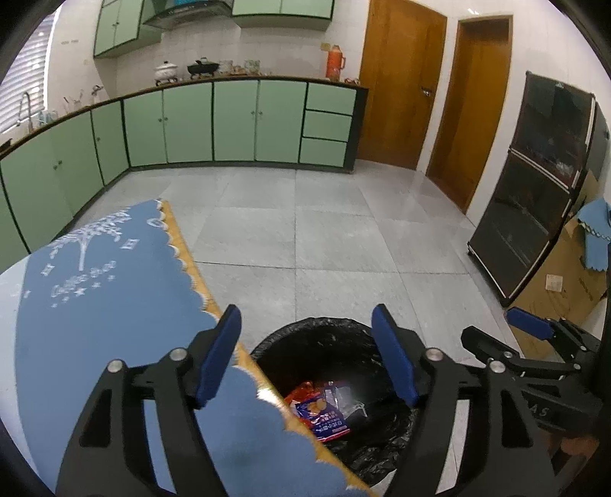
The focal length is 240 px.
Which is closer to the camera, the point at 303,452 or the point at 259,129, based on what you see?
the point at 303,452

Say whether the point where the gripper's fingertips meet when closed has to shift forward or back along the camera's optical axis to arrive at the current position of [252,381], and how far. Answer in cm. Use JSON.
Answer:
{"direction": "forward", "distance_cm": 5.0}

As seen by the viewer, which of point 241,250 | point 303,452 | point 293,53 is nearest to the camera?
point 303,452

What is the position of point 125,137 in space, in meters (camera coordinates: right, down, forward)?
(-1.681, -1.044, 1.497)

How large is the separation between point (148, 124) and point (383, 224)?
2073mm

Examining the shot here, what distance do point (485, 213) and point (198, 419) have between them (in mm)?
1493

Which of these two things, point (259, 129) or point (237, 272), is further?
point (259, 129)

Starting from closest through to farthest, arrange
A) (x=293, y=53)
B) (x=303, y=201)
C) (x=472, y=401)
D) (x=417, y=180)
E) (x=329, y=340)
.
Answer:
(x=472, y=401) → (x=329, y=340) → (x=303, y=201) → (x=293, y=53) → (x=417, y=180)

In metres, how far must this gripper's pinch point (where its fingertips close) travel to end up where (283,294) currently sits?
0.78

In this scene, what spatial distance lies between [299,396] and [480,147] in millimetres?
2362

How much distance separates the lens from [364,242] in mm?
1216

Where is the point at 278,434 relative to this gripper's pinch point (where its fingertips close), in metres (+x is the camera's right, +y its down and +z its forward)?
(-0.022, 0.110, 0.011)

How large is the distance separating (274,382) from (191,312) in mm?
317

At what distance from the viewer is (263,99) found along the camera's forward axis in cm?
148.7

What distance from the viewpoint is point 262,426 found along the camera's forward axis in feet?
0.48

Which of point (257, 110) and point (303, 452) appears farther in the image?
point (257, 110)

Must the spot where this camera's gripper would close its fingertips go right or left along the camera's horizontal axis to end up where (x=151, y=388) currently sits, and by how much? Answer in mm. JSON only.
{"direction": "left", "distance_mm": 56}

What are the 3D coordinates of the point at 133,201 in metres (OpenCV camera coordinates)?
(-1.251, -0.355, 1.326)

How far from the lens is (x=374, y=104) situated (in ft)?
6.52

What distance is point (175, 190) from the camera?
4.834 ft

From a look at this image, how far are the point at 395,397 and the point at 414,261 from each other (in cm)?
87.3

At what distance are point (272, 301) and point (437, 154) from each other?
2410 millimetres

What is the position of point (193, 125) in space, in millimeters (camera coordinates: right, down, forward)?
(-929, -1020, 1559)

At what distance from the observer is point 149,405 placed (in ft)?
0.44

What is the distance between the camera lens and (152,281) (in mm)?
239

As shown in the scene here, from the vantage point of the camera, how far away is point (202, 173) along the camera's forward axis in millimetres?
1722

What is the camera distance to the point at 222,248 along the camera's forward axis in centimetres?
105.4
